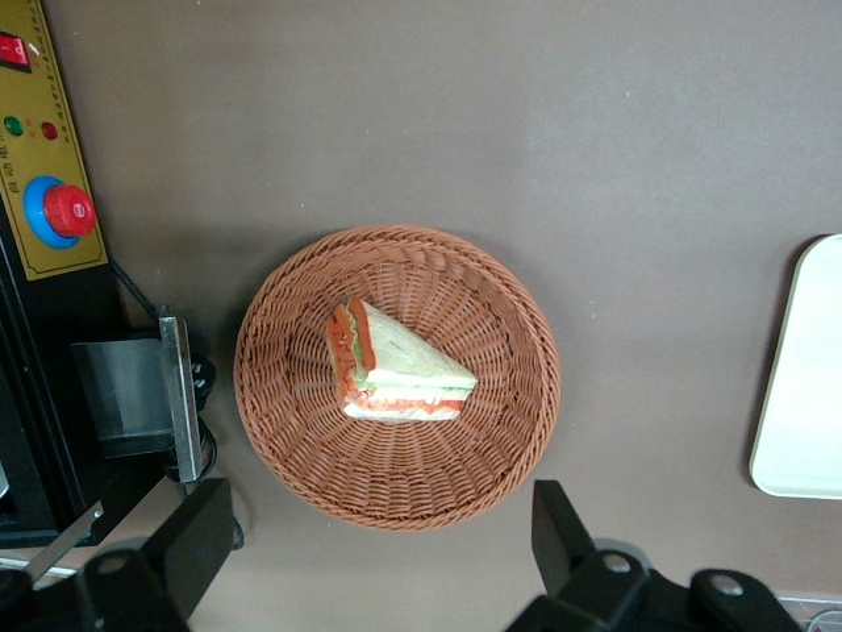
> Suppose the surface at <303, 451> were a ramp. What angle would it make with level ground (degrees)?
approx. 58°
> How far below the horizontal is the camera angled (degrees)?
approx. 75°
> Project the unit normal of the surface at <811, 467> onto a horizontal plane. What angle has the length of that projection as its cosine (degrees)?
approx. 89°
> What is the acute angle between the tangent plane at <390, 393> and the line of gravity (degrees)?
approx. 41°
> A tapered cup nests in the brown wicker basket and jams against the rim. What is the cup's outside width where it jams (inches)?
approx. 10.8 inches
